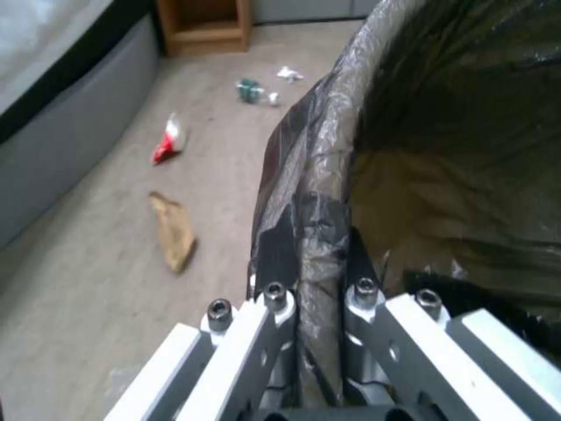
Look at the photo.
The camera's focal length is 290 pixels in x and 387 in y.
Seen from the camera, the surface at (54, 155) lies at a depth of 77.2 cm.
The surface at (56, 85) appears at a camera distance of 77.6 cm.
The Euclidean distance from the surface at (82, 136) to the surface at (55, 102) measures 9.4 cm.
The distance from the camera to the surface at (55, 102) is 77.4 cm.
